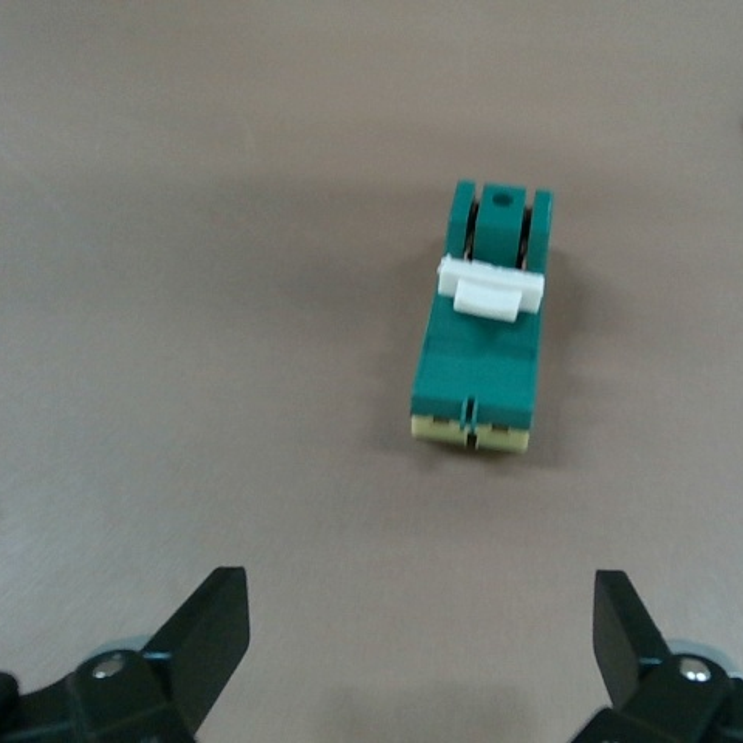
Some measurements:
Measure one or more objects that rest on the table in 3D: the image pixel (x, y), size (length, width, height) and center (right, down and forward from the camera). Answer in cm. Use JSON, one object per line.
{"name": "green terminal block", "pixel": [475, 383], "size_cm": [9.9, 4.2, 4.9], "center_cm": [4.5, -2.3, 23.2]}

